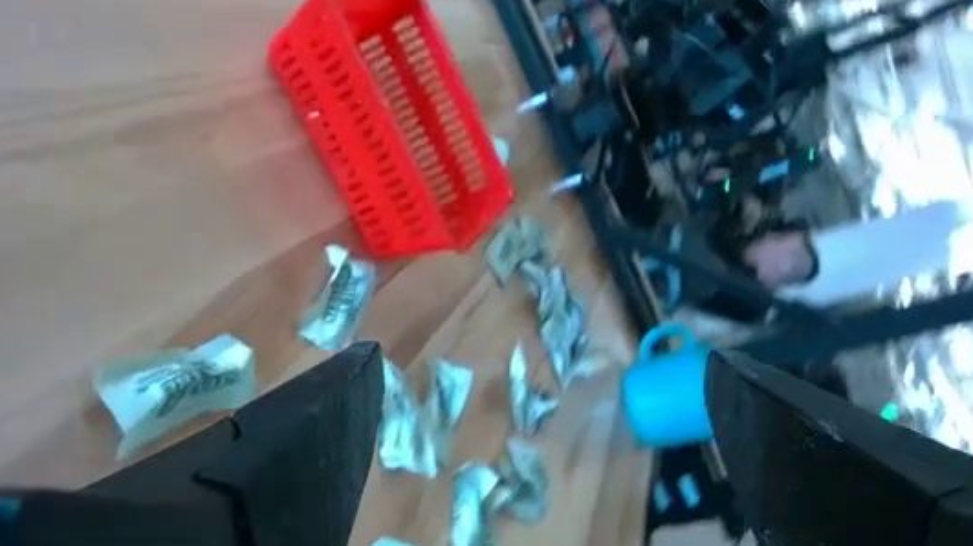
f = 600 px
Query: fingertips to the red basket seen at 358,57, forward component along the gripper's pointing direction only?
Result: around 0.21 m
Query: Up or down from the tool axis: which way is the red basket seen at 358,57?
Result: up
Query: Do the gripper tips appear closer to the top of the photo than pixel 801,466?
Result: yep
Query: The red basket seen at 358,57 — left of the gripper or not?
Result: yep
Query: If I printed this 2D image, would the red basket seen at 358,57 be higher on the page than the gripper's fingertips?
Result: yep
